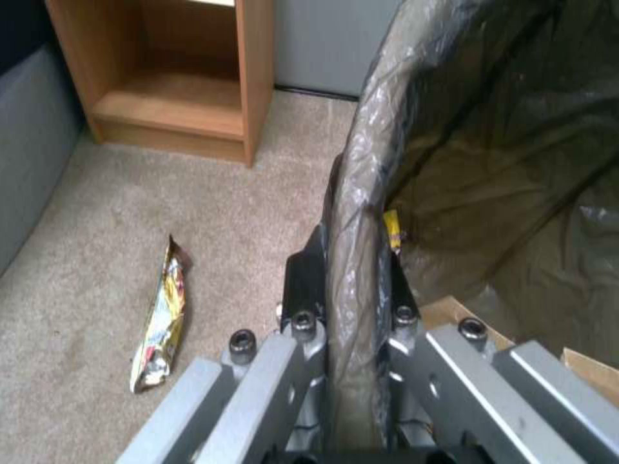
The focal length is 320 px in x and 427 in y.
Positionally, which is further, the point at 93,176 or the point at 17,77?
the point at 93,176

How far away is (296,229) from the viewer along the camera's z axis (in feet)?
2.26

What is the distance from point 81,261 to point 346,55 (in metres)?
0.76

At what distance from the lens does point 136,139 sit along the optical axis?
81.1 centimetres

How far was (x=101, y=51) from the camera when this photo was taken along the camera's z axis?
2.549 feet

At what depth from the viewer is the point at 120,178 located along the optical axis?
2.389ft

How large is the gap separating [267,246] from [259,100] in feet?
1.03

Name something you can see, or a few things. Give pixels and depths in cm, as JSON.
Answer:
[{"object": "yellow snack wrapper", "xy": [161, 316], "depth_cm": 54.6}]

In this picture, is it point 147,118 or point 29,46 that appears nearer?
point 29,46

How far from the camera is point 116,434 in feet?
1.45

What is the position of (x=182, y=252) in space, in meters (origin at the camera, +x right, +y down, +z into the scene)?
(-0.256, 0.025, 0.642)

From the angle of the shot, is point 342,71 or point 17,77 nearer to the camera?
point 17,77

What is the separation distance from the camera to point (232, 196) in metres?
0.74

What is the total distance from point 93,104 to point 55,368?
20.02 inches

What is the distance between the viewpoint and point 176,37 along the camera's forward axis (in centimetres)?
95.7

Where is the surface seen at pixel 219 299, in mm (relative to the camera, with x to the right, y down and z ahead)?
(-163, 86, 577)

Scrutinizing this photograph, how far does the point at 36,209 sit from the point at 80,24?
327 mm

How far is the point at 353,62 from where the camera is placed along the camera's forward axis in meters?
0.94
